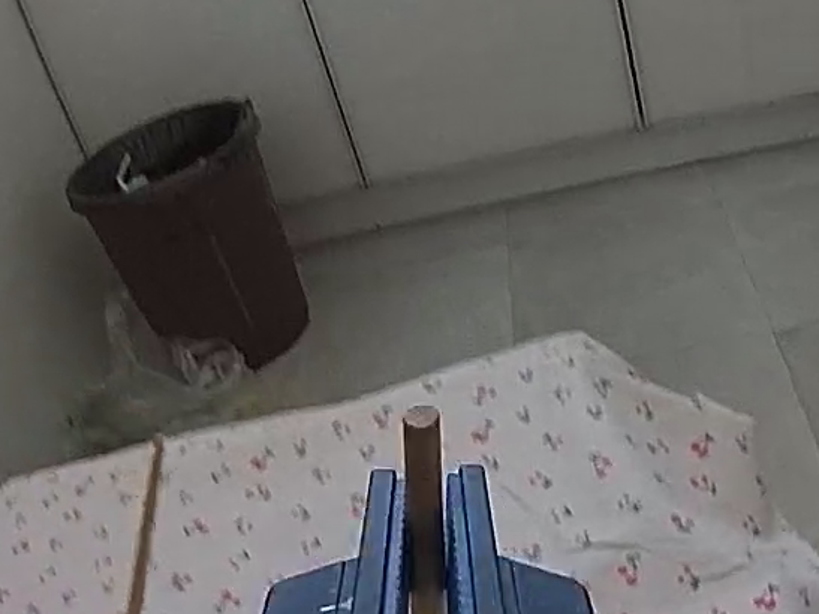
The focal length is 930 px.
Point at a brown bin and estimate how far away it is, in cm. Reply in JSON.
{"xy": [181, 208], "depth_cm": 104.5}
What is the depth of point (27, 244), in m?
1.148
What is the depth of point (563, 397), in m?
0.591
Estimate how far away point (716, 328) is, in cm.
102.6
